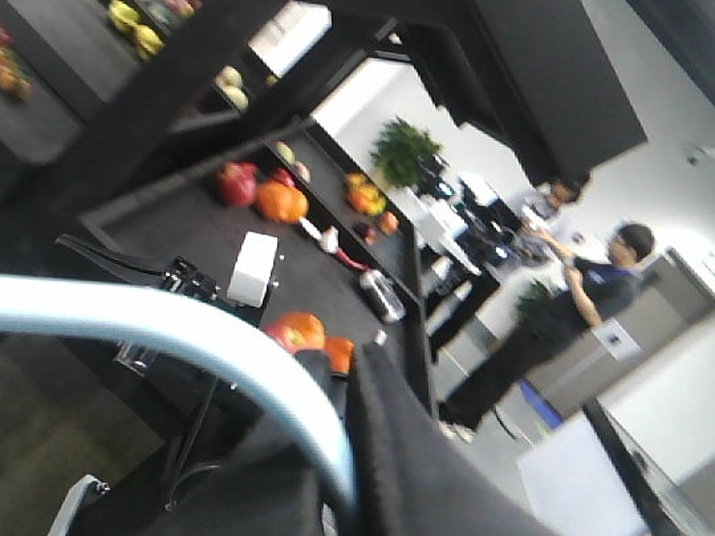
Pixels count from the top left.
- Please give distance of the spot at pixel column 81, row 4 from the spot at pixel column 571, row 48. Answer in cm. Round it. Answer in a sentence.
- I'd say 148 cm.
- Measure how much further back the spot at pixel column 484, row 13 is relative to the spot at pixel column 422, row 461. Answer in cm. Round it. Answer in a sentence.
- It's 59 cm farther away.
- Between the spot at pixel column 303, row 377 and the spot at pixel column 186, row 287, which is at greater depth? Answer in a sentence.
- The spot at pixel column 186, row 287 is the farther one.
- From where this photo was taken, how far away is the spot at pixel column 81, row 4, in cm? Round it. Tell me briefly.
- Somewhere near 168 cm.
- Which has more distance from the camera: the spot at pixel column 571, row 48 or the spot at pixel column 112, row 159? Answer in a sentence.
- It's the spot at pixel column 112, row 159.
